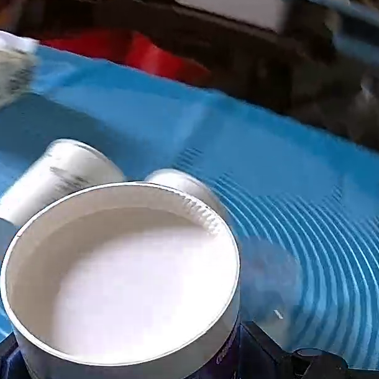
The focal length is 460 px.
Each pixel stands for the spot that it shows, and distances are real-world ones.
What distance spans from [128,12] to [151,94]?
24.58 inches

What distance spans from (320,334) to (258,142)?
266 mm

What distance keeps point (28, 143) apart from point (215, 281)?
1.107 feet

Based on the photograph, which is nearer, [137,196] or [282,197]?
[137,196]

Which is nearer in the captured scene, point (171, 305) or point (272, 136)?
point (171, 305)

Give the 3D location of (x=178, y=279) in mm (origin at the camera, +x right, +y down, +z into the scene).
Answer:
(-2, 19, 96)

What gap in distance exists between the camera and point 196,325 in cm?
8.8

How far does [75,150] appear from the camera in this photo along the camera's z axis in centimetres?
27.5

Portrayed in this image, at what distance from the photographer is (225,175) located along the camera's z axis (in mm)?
422

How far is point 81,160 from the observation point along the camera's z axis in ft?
0.886

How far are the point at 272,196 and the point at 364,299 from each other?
0.131m

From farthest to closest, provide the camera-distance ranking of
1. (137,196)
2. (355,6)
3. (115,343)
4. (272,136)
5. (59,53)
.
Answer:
1. (355,6)
2. (59,53)
3. (272,136)
4. (137,196)
5. (115,343)

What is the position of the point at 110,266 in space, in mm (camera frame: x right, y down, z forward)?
(-17, 17, 99)

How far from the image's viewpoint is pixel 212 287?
9.4 centimetres

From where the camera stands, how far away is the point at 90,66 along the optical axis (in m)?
0.592

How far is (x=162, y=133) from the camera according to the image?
46.8 centimetres

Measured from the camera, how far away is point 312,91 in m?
1.197

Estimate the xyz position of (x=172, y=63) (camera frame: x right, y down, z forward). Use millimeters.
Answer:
(-39, -302, 1088)

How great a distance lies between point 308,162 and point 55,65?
336 mm

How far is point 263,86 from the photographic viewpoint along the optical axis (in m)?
1.161

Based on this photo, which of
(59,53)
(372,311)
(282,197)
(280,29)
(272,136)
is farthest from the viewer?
(280,29)

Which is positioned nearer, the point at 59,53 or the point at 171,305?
the point at 171,305

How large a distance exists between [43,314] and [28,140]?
337 millimetres
